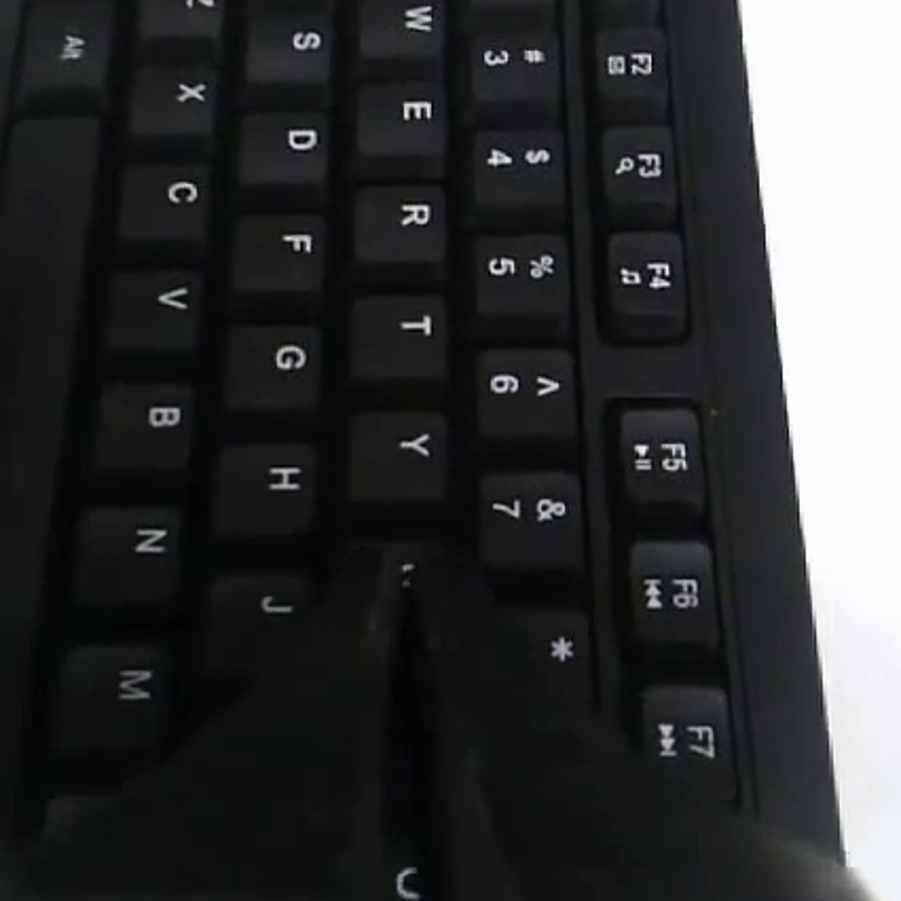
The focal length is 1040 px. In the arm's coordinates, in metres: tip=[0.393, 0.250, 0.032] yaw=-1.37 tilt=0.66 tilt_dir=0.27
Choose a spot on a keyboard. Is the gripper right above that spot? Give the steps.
Keyboard: pixel (292, 237)
Going straight down, the gripper lands at: (410, 681)
Error right in the picture ≈ -0.019 m
Error up in the picture ≈ 0.067 m
Picture right, in the arm's axes = (cos(yaw), sin(yaw)) = (cos(-1.37), sin(-1.37)) = (0.199, -0.980)
Picture up, in the arm's axes = (-sin(yaw), cos(yaw)) = (0.980, 0.199)
Move = error right * picture right + error up * picture up = -0.019 * (0.199, -0.980) + 0.067 * (0.980, 0.199) = (0.062, 0.032) m
Goal = tip + move = (0.393, 0.250) + (0.062, 0.032) = (0.455, 0.282) m
Distance to move = sqrt(0.062^2 + 0.032^2) = 0.070 m
Lined up (within 0.02 m)? 0.070 >= 0.02, so no
